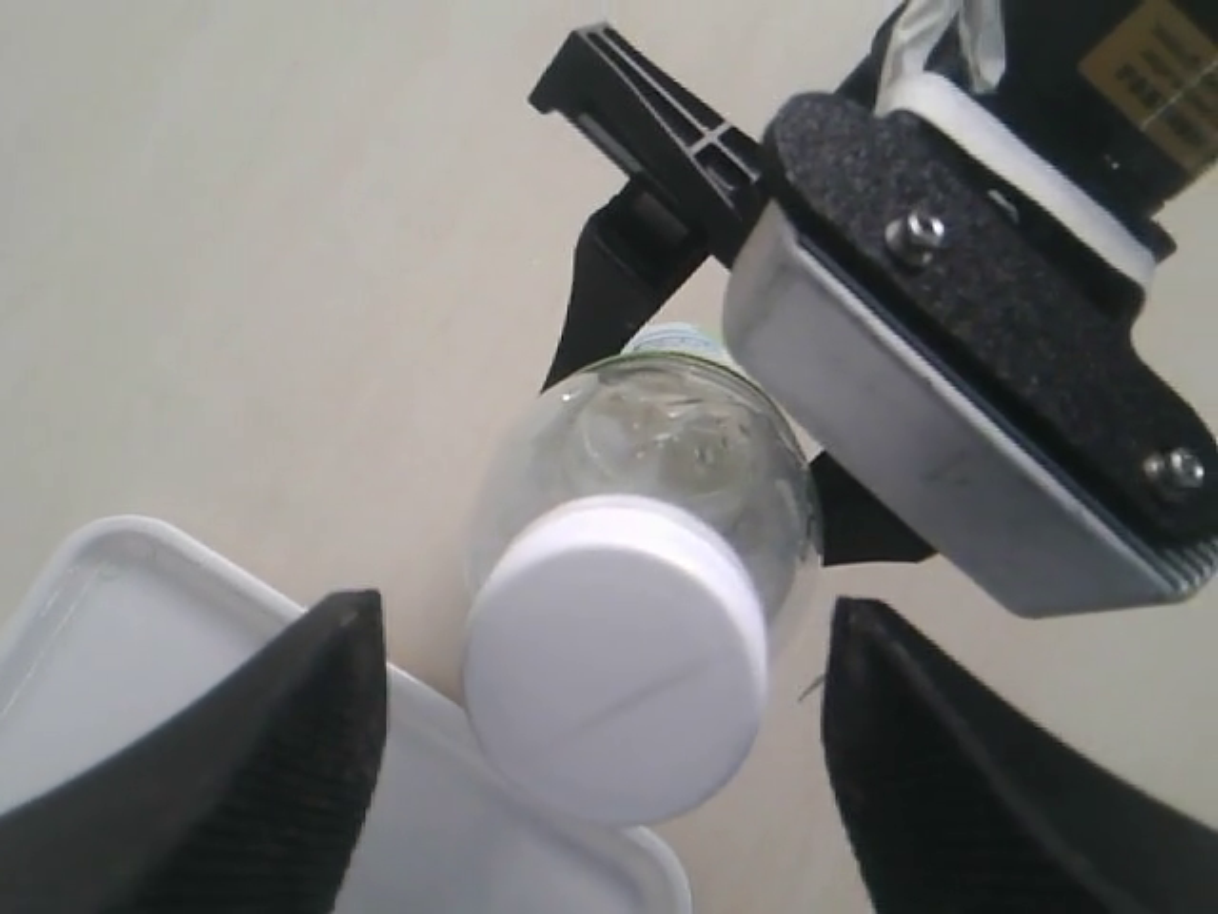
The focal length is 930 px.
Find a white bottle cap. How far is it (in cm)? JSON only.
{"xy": [615, 646], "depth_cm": 11.9}
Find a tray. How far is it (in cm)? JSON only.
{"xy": [137, 617], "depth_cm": 34.9}
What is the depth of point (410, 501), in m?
0.358
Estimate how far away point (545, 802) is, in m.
0.124
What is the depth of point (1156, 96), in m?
0.157
